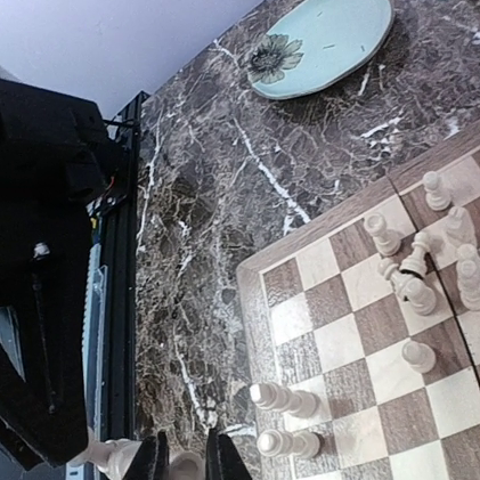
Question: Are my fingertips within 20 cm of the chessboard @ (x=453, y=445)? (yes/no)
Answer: yes

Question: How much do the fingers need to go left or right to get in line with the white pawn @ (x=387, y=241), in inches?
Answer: 4.8 in right

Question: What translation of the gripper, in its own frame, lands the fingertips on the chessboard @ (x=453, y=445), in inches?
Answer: 5.3 in right / 2.6 in down / 1.2 in forward

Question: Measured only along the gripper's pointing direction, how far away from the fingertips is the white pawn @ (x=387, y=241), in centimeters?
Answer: approximately 13.8 cm

